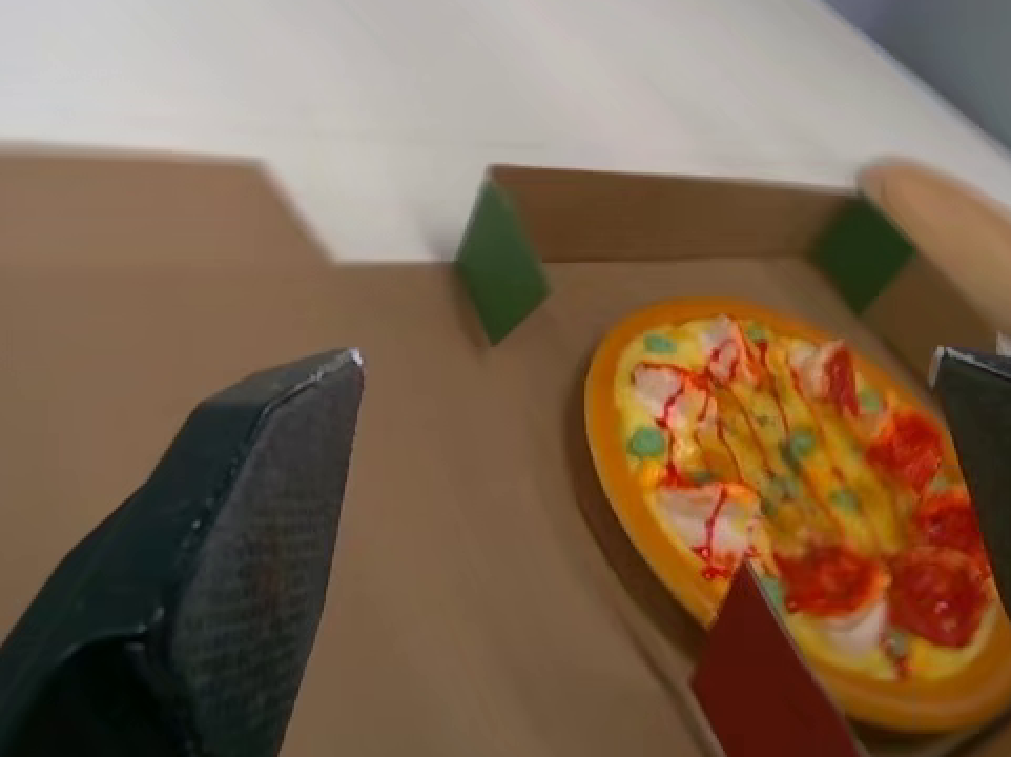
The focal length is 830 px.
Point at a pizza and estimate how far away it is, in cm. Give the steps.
Location: (778, 463)
Edge pixels: (627, 344), (981, 644)
Apparent size = sqrt((981 - 627)^2 + (644 - 344)^2) = 464 px
Actual size ≈ 14.4 cm
Depth = focal length * actual size / apparent size = 830 * 14.4 / 464 = 25.8 cm
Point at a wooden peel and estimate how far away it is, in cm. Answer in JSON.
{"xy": [1003, 266], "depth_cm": 53.7}
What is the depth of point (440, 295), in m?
0.290
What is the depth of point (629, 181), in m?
0.332
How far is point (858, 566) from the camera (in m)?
0.256
